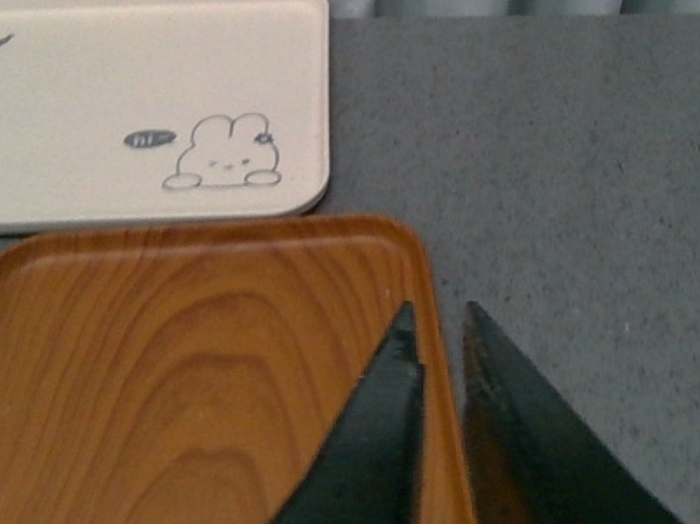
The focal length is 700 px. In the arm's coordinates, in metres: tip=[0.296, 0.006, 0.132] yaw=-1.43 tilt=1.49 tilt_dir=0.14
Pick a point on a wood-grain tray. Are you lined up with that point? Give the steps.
Wood-grain tray: pixel (134, 390)
Going straight down, the gripper lands: below the image
Error right in the image ≈ -0.114 m
Error up in the image ≈ 0.119 m
Image right, in the arm's axes = (cos(yaw), sin(yaw)) = (cos(-1.43), sin(-1.43)) = (0.140, -0.990)
Image up, in the arm's axes = (-sin(yaw), cos(yaw)) = (0.990, 0.140)
Move = error right × image right + error up × image up = -0.114 × (0.140, -0.990) + 0.119 × (0.990, 0.140) = (0.102, 0.130) m
Target = tip + move = (0.296, 0.006) + (0.102, 0.130) = (0.398, 0.136) m
Distance to move = √(0.102² + 0.130²) = 0.165 m
Lined up (within 0.02 m)? 0.165 ≥ 0.02, so no
